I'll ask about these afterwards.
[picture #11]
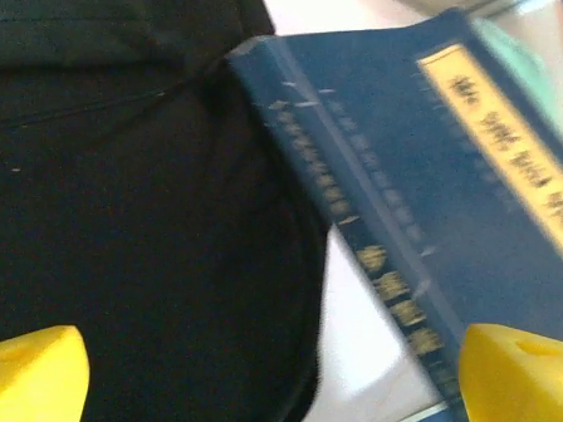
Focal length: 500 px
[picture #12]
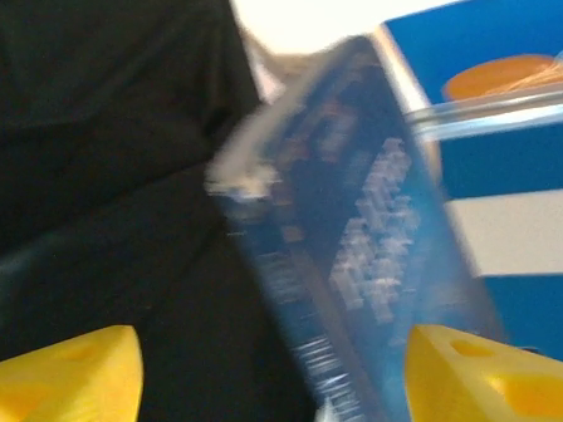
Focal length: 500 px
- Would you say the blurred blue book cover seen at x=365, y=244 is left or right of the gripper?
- right
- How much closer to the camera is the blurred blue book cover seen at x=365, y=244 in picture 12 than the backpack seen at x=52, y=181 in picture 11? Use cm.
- 4.9 cm
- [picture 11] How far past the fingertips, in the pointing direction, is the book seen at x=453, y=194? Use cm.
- 5.9 cm
